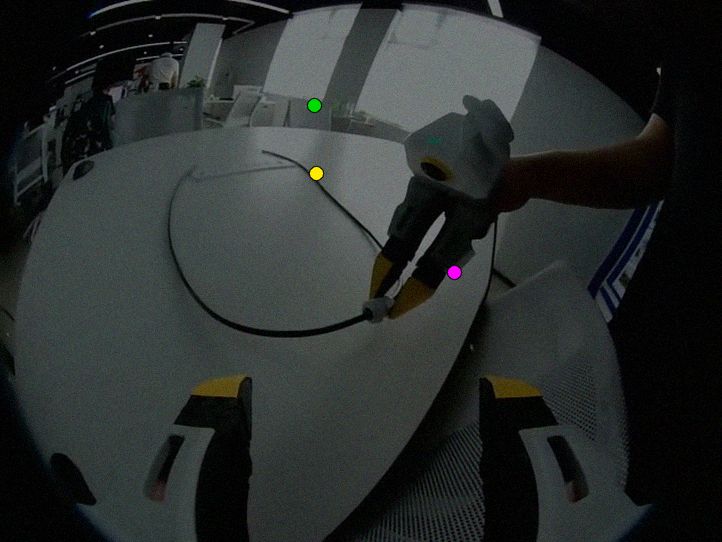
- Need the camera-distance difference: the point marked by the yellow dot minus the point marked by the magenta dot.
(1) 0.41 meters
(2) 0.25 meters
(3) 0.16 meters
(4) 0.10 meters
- 1
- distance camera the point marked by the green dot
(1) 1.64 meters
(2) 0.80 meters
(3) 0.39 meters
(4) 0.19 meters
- 1
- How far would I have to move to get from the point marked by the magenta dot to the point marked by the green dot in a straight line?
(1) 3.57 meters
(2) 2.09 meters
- 2
